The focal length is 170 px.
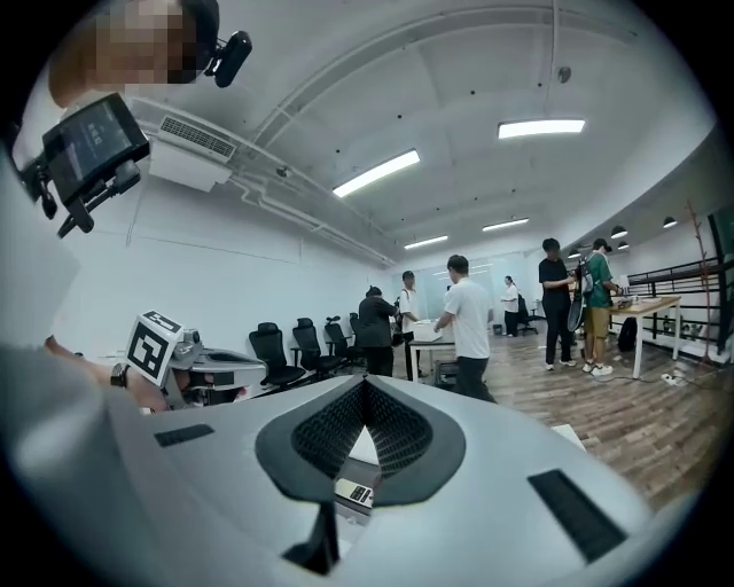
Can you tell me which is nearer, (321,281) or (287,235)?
(287,235)

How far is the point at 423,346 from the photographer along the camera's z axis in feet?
5.940

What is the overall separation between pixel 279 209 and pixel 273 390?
2.808 metres

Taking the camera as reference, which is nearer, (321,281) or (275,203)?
(275,203)

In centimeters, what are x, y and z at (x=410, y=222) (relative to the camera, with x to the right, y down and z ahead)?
(134.2, -214.1, 496.4)

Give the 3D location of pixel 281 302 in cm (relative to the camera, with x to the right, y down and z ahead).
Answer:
(-141.6, 14.8, 274.2)

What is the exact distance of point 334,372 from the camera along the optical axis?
3.249 m

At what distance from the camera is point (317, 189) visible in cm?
309.2

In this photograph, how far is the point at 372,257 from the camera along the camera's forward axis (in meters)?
5.495

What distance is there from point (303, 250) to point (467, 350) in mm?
3228

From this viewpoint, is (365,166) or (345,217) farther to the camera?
(345,217)

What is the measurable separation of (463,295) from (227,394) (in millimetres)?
1390

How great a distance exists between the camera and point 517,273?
13.719 ft

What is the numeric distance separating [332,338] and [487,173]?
4.901m

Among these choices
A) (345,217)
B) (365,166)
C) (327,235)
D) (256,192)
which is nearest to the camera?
(256,192)

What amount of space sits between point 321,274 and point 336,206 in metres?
1.679

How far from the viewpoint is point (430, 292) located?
18.123 ft

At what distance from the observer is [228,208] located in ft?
6.915

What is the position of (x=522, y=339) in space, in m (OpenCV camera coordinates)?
(3.732, 1.113, 3.223)

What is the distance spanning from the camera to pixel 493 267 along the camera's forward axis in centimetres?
455.8

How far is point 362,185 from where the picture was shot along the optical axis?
2.132 meters

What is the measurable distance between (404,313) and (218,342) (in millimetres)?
2570

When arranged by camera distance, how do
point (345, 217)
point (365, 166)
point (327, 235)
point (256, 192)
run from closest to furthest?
1. point (256, 192)
2. point (365, 166)
3. point (327, 235)
4. point (345, 217)
